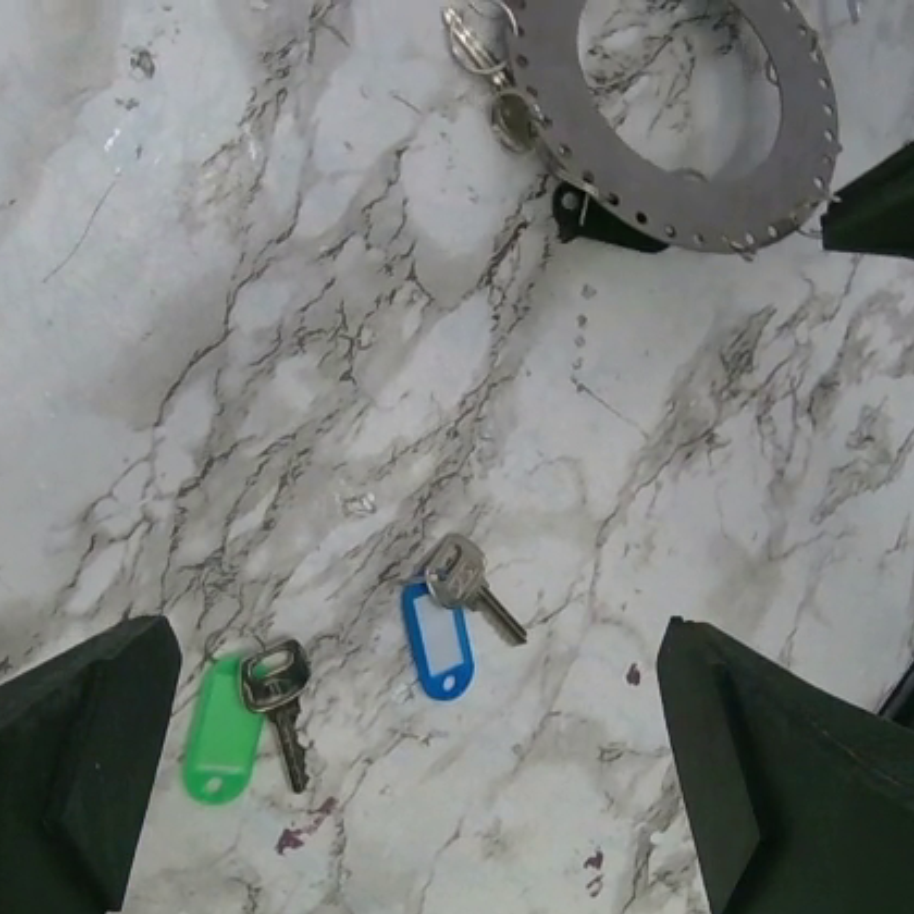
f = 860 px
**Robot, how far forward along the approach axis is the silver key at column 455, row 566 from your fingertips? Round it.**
11cm or so.

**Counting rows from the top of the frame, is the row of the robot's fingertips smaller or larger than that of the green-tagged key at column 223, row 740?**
The row number is smaller for the robot's fingertips.

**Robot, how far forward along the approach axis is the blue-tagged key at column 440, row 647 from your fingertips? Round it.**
8cm or so.

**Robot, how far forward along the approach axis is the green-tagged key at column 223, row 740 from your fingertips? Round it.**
4cm or so.

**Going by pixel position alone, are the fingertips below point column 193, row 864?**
No.

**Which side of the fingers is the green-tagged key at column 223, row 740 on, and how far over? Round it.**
Probably 7cm to the left.

